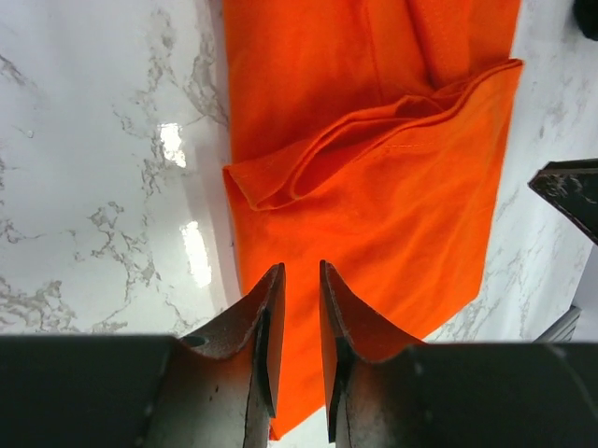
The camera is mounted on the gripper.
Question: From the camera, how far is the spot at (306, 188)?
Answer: 15.3 centimeters.

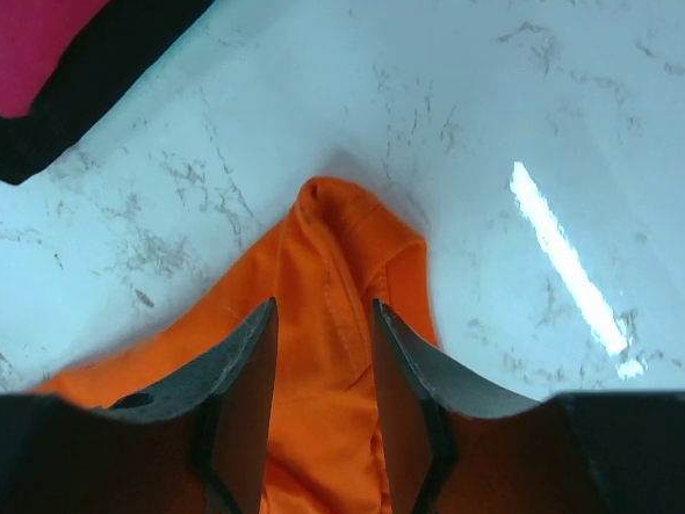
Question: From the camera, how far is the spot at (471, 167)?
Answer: 17.0 centimeters.

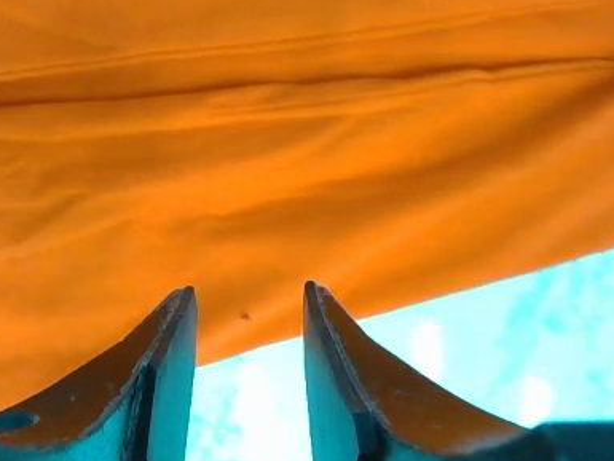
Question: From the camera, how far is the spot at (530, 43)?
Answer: 23.8 centimeters.

